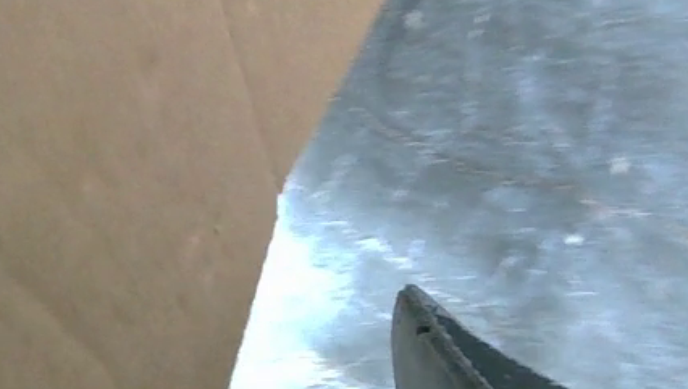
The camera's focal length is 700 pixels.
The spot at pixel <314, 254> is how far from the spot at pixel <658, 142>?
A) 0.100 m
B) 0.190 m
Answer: A) 0.100 m
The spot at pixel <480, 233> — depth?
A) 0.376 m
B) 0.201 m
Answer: B) 0.201 m
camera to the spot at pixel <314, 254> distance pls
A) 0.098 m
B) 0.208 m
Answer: B) 0.208 m
